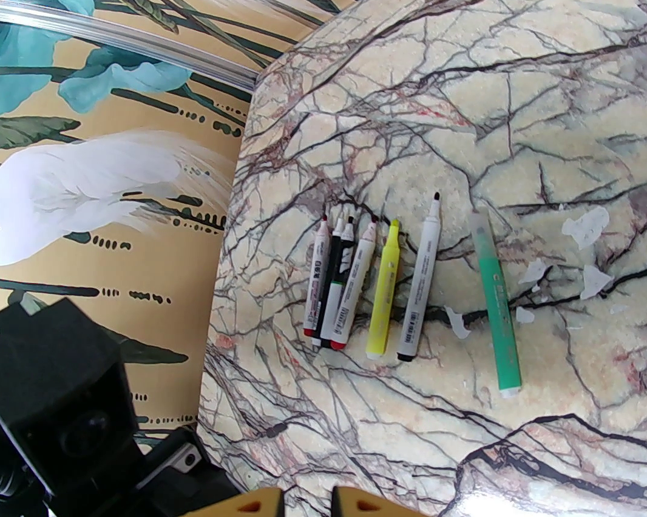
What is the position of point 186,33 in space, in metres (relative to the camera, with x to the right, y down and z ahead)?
(-0.257, -0.433, 0.657)

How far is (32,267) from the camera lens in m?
0.563

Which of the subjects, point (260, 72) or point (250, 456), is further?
point (260, 72)

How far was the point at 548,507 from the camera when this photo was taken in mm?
191

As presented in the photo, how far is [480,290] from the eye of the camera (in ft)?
0.924

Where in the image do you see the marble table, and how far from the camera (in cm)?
(567, 107), 24.0 cm

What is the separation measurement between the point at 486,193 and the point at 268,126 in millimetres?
440

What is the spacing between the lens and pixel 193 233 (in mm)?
745

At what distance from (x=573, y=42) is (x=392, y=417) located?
0.344m

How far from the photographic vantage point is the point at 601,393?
0.190 m

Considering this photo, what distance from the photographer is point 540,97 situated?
0.261 metres

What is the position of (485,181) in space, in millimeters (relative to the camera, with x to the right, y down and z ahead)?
(125, -60, 295)

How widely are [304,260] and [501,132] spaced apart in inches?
10.56

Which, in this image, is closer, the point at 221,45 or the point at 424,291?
the point at 424,291

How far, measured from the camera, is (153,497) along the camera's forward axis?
0.404 ft

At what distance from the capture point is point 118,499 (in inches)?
4.85

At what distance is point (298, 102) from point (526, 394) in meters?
0.497

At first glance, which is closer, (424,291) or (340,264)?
(424,291)
